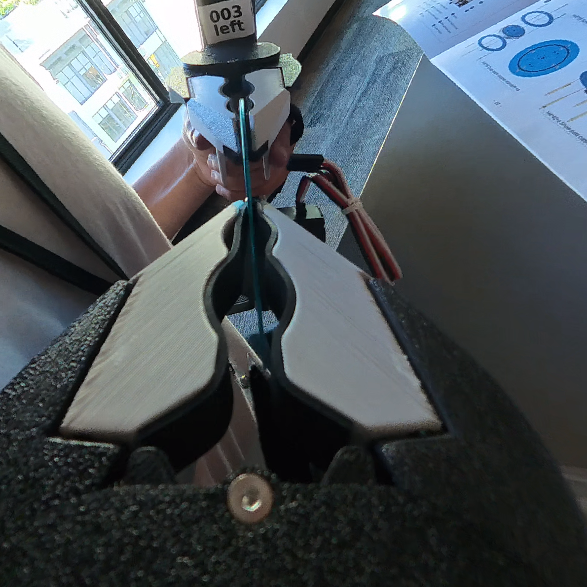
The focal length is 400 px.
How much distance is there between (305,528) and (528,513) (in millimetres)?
31

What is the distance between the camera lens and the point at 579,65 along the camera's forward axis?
0.857 ft

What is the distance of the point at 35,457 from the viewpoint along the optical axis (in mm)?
60

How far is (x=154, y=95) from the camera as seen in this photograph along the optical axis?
5.956 feet

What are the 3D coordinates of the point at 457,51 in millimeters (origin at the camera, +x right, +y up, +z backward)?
(137, 208, -328)

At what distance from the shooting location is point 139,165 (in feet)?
5.59

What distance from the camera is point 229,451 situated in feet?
0.62

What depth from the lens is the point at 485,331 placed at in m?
0.20

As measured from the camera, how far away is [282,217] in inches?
4.68

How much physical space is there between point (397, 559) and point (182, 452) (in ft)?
0.13

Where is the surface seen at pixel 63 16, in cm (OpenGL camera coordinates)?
(-99.2, 119.8, -147.5)

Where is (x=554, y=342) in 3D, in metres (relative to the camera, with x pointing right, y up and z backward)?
(0.109, -0.018, -0.187)

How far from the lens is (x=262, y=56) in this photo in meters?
0.25

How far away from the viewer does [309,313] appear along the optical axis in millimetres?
88
